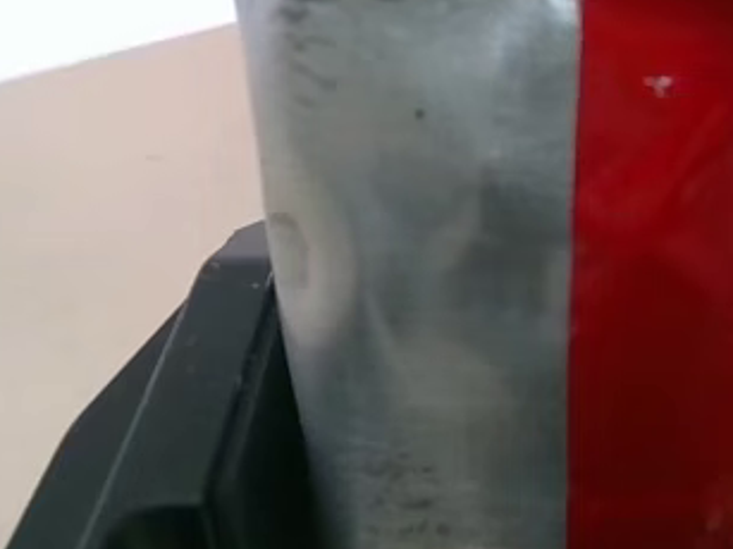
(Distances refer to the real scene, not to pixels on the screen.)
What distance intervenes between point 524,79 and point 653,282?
0.01 meters

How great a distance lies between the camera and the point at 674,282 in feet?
0.18

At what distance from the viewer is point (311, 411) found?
0.224 ft

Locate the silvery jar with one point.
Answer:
(645, 199)

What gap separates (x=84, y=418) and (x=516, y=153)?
3.5 centimetres

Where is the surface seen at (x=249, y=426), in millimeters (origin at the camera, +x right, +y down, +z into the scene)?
(-8, 10, 65)

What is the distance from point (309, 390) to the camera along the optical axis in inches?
2.65

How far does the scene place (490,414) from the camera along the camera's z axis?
6.1 centimetres

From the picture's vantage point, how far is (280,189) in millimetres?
61

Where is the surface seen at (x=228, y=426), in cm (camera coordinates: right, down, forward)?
(-0.9, 1.0, 6.5)

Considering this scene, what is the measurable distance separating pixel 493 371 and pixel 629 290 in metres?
0.01

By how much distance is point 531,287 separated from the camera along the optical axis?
0.06 metres

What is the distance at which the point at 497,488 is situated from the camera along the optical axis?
0.207 feet

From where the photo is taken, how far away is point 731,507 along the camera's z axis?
2.35 inches
